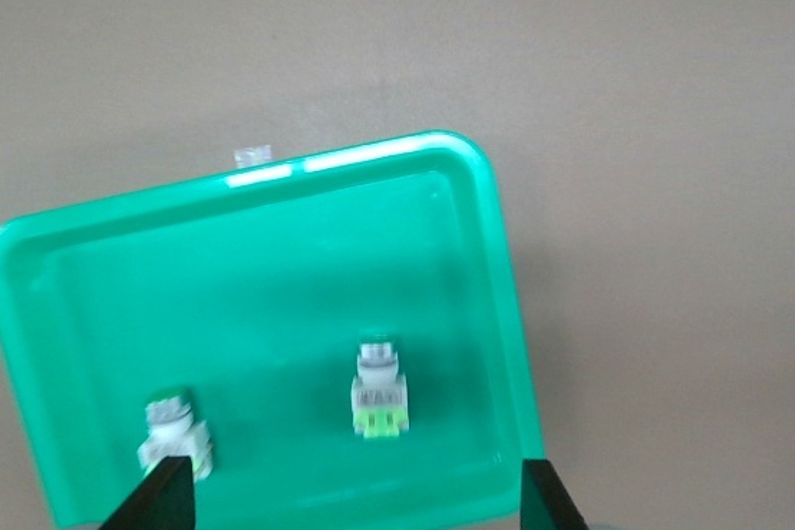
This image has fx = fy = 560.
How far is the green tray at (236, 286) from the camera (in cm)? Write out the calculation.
Actual size ≈ 33.1 cm
Edge pixels: (23, 415), (518, 314)
Apparent size = √((518 - 23)² + (415 - 314)²) = 505 px
Distance = focal length × actual size / apparent size = 560 × 33.1 / 505 = 36.7 cm
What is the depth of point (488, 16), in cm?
36.6
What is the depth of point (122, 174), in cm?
37.3
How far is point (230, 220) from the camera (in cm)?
37.8
